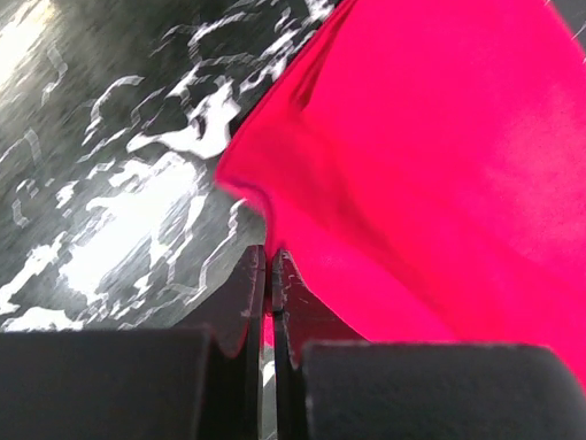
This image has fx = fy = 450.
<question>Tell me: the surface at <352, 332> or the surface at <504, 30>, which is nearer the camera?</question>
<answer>The surface at <352, 332></answer>
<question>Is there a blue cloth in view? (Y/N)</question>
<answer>N</answer>
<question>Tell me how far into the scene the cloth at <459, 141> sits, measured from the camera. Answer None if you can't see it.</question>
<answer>270 millimetres</answer>
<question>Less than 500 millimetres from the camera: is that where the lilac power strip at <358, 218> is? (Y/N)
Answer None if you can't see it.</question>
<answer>None</answer>
